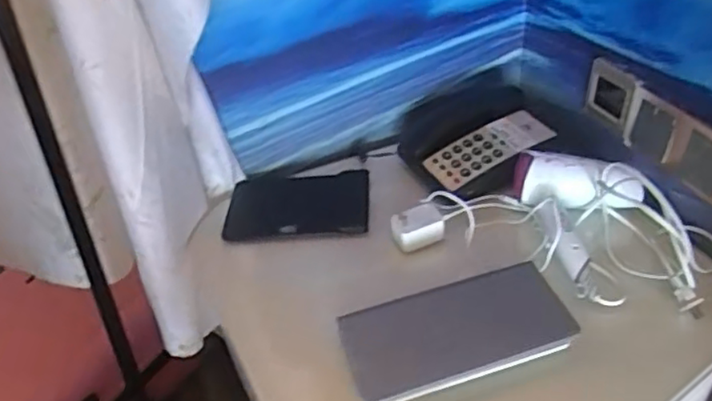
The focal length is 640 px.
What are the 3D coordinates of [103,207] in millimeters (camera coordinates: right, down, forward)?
(-316, 10, 845)

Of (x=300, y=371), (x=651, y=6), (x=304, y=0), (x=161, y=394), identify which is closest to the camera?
(x=651, y=6)

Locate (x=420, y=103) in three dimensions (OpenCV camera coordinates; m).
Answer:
(0.107, -0.156, 1.038)

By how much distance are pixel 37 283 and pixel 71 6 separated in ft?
2.62

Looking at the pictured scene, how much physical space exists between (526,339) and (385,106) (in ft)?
1.65

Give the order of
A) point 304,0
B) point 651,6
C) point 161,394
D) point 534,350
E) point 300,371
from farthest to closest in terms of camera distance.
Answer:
point 161,394, point 300,371, point 304,0, point 651,6, point 534,350

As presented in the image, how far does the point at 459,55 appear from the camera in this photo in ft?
3.36

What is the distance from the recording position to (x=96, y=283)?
83.6cm

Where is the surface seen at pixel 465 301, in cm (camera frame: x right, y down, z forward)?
(12.0, 11.0, 68.4)

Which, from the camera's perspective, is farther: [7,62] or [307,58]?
[307,58]

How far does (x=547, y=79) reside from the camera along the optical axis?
1009 millimetres

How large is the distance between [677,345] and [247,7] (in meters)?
0.66

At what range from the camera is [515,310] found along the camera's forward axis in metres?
0.67

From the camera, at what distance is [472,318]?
2.195ft

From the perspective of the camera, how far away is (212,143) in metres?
0.90

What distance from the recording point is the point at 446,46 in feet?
3.30

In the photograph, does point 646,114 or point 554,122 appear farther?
point 554,122

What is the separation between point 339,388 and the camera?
97.4 centimetres

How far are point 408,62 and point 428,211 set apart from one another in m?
0.28

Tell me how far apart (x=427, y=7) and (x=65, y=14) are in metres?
0.51

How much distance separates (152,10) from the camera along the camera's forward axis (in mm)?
693

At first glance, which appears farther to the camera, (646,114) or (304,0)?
(304,0)

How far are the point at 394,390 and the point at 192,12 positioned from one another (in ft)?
1.38
